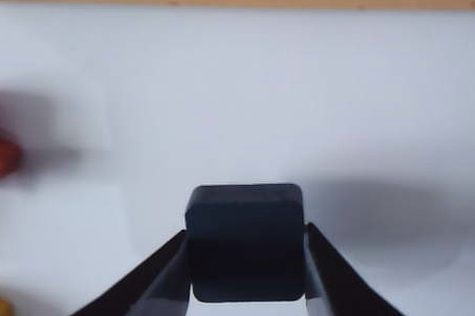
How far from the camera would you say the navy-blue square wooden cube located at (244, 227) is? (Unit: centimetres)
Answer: 11.3 cm.
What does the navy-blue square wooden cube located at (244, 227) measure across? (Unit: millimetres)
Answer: 28 mm.
